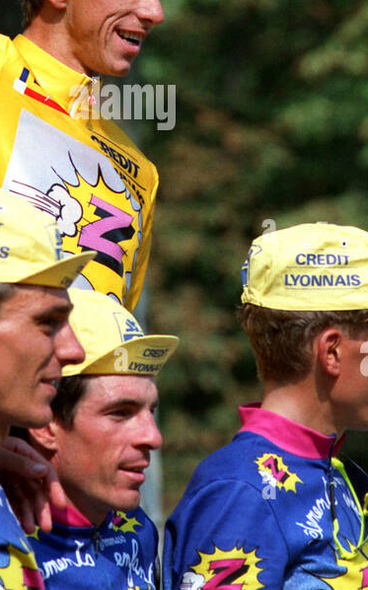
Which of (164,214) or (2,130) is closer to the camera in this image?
(2,130)

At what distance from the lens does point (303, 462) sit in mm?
6617

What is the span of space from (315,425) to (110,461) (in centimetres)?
44

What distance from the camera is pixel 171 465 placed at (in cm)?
3281

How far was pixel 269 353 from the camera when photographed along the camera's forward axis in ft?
22.8

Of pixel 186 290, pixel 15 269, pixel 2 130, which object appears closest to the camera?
pixel 15 269

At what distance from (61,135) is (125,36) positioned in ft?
1.10

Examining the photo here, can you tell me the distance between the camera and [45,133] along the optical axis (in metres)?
7.32

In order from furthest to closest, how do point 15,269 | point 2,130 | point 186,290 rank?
1. point 186,290
2. point 2,130
3. point 15,269

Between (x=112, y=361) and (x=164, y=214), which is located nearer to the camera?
(x=112, y=361)

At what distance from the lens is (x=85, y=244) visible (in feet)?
23.7

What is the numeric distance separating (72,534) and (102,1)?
1.48 m

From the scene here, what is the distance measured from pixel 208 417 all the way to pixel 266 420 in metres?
26.8

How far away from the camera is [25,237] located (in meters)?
5.95

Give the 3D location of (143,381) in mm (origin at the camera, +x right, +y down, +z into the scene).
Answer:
(-78, 165, 6751)

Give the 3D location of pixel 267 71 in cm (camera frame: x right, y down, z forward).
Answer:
(87, -231, 3624)

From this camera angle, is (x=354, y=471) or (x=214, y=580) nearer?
(x=214, y=580)

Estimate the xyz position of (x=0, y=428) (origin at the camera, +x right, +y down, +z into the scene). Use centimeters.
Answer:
(-31, 23, 595)

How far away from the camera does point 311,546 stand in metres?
6.42

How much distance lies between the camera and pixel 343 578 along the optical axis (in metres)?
6.51

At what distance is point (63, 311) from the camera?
5.97m

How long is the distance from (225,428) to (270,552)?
26.8 meters

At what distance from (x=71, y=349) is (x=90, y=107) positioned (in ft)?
5.33
